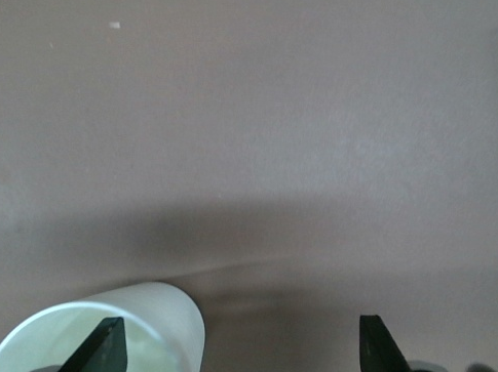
Teleop question: on the wrist feed, do I drive up or down to aim at the cup at (155, 364)?
down

How far ahead along the tool axis is the cup at (155, 364) from the TCP? (in mm) Number only.
46

